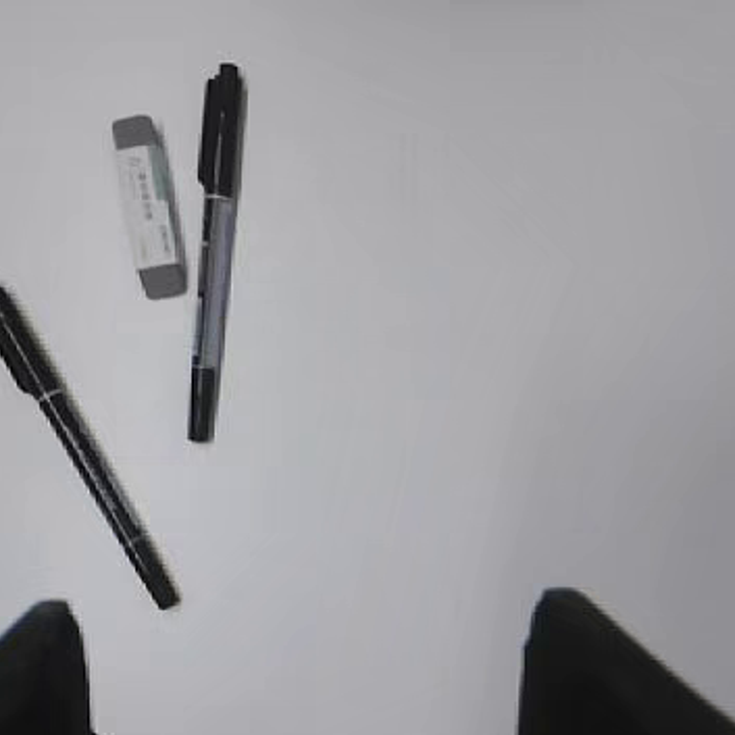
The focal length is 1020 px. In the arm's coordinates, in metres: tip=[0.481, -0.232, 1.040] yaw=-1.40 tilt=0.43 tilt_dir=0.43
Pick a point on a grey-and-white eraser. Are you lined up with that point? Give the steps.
Grey-and-white eraser: pixel (142, 165)
Going straight down, the gripper lands at: (381, 522)
Gap right in the picture ~ -0.086 m
Gap up in the picture ~ 0.132 m
Picture right, in the arm's axes = (cos(yaw), sin(yaw)) = (cos(-1.40), sin(-1.40)) = (0.170, -0.985)
Picture up, in the arm's axes = (-sin(yaw), cos(yaw)) = (0.985, 0.170)
Move = gap right * picture right + gap up * picture up = -0.086 * (0.170, -0.985) + 0.132 * (0.985, 0.170) = (0.115, 0.107) m
New position = tip + move = (0.481, -0.232) + (0.115, 0.107) = (0.596, -0.125) m
Distance to move = sqrt(0.115**2 + 0.107**2) = 0.157 m
Lined up (within 0.02 m)? 0.157 >= 0.02, so no
